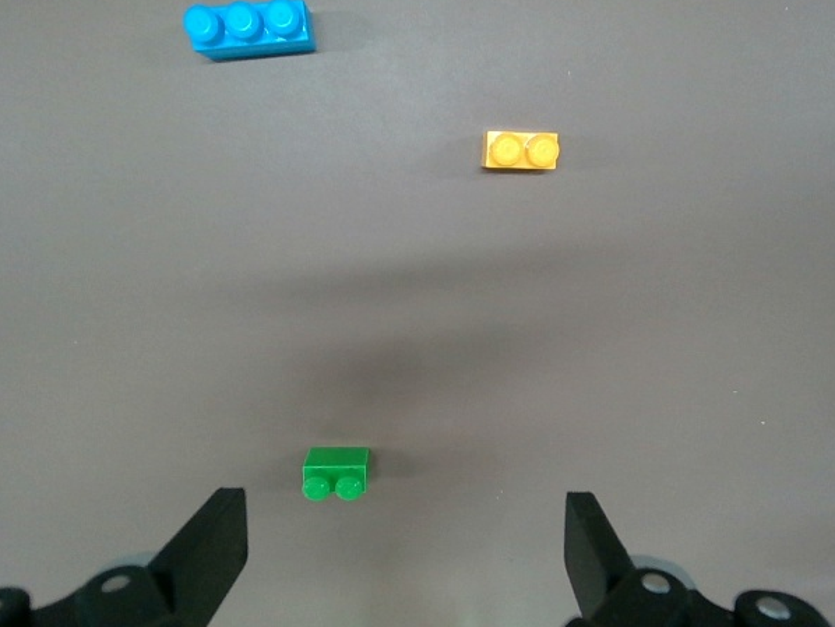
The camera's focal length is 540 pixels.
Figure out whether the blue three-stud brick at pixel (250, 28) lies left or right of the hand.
Looks like left.

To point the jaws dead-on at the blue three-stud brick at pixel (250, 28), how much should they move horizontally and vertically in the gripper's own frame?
It's 0.139 metres to the left and 0.248 metres up in the gripper's frame.

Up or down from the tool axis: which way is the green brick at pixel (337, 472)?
In gripper coordinates, the vertical direction toward the green brick at pixel (337, 472) is down.

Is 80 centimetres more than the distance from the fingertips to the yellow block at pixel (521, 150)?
Yep.

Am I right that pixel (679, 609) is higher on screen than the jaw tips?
Nope.

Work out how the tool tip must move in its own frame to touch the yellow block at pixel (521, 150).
In the end effector's own frame, reaching the yellow block at pixel (521, 150) takes a move of 0.077 metres to the right, 0.161 metres up and 0.312 metres forward.

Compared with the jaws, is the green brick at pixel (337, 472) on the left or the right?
I'd say left.

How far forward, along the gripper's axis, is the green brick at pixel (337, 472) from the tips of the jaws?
Something like 0.368 metres.

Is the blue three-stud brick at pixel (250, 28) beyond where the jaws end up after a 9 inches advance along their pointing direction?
Yep.

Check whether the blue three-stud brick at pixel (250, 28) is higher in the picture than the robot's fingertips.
Yep.

